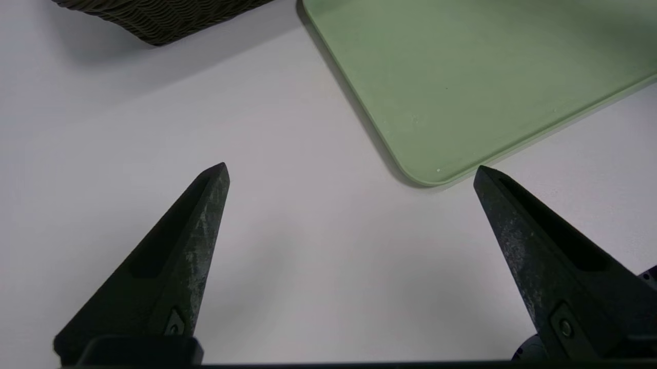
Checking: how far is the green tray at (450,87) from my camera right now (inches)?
Approx. 13.0 in.
